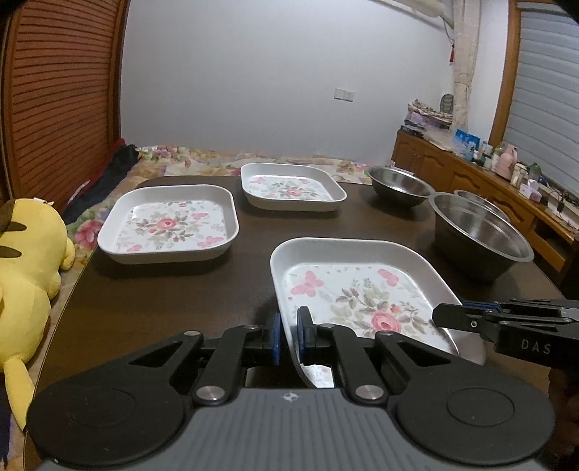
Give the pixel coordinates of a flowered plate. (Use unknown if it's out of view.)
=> (362, 290)
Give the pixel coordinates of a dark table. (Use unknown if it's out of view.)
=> (163, 300)
